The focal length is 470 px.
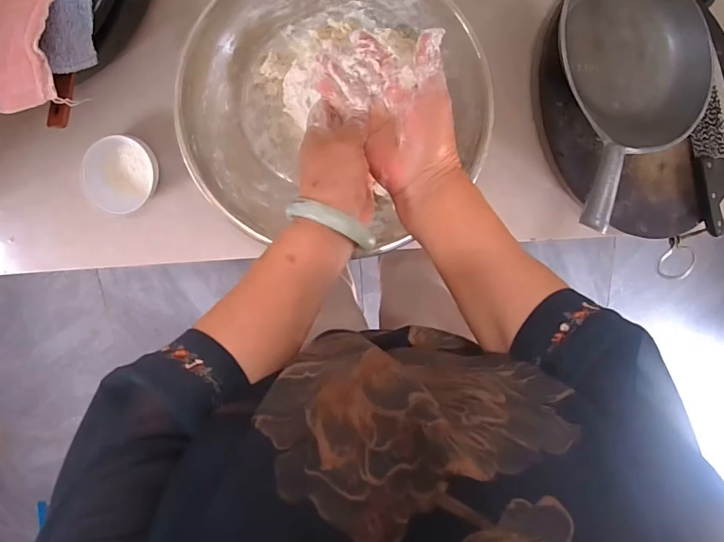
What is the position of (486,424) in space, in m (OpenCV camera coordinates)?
(0.065, 0.078, 0.227)

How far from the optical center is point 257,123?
505 mm

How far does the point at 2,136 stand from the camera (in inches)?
18.47

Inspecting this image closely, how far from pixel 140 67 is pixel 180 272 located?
37.62 inches

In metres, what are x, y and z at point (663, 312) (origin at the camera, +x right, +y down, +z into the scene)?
(0.931, 0.133, 1.229)

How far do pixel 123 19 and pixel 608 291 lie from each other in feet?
4.252

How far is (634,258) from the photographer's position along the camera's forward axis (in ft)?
3.932

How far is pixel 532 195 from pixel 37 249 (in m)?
0.671

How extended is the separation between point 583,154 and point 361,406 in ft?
1.318

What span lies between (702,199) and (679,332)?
1029mm

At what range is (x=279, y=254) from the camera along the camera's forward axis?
342 millimetres

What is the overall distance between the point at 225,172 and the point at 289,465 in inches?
13.86

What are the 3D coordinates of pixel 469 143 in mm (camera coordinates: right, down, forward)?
(112, -128, 461)

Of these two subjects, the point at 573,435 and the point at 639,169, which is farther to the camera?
the point at 639,169

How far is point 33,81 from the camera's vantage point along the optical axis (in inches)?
12.70

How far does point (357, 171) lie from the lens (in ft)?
1.174

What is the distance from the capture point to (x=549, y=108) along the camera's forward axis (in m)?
0.469

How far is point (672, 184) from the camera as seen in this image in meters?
0.486

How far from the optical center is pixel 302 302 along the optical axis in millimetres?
344
